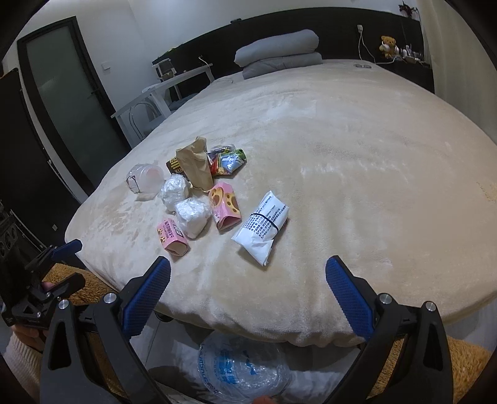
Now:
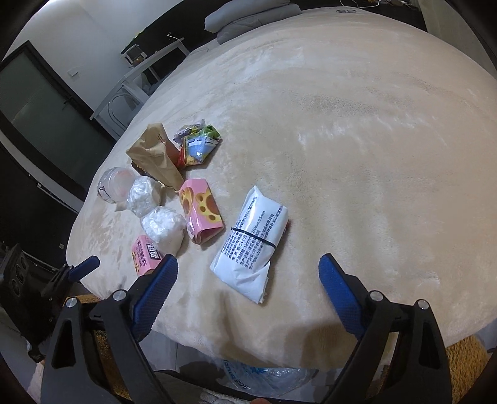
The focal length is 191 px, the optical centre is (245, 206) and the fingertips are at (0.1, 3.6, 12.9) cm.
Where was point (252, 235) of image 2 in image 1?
[266, 218]
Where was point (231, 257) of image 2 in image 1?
[250, 229]
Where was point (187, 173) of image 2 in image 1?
[216, 180]
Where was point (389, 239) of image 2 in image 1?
[354, 235]
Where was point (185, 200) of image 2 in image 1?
[215, 195]
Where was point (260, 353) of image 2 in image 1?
[256, 310]
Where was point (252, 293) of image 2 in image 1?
[260, 255]
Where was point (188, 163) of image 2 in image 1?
[218, 172]
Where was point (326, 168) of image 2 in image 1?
[317, 190]
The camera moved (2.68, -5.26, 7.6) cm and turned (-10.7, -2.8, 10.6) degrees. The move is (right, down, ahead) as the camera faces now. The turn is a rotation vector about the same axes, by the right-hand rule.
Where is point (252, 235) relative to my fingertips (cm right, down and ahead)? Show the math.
Same point in image 1: (266, 218)
Lens distortion: small
With the camera's turn undone = (266, 218) rotated by (10.7, 2.8, -10.6) degrees = (274, 177)
Shift in y = 177 - 235 = -58 px
Pixels from centre = 177 - 206 = -29 px
Depth = (focal length · move down - pixels from centre · move ahead) / shift = (191 · (-5.26) - (-29) · 7.6) / (-58) = (-1004.66 - (-220.4)) / (-58) = -784.26 / (-58) = 13.5 cm
Right of the camera = (x - centre x) · depth / focal length = (252 - 245) · 13.5 / 191 = 0.5 cm
Down from the camera = (y - centre y) · depth / focal length = (235 - 206) · 13.5 / 191 = 2.0 cm
From the fingertips = (right, down, depth) - fingertips = (0.5, 2.0, 13.5) - (0.1, 3.6, 12.9) = (0.4, -1.6, 0.6) cm
Between the fingers? maybe
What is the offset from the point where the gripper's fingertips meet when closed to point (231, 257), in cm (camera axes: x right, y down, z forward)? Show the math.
Same point in image 1: (250, 229)
Lens distortion: small
With the camera's turn undone = (250, 229) rotated by (10.7, 2.8, -10.6) degrees = (260, 191)
Shift in y = 191 - 257 = -66 px
Pixels from centre = 191 - 206 = -15 px
Depth = (focal length · move down - pixels from centre · move ahead) / shift = (191 · (-5.26) - (-15) · 7.6) / (-66) = (-1004.66 - (-114)) / (-66) = -890.66 / (-66) = 13.5 cm
Right of the camera ≈ -1.1 cm
Down from the camera ≈ 3.7 cm
From the fingertips = (right, down, depth) - fingertips = (-1.1, 3.7, 13.5) - (0.1, 3.6, 12.9) = (-1.2, 0.1, 0.6) cm
Between the fingers? yes
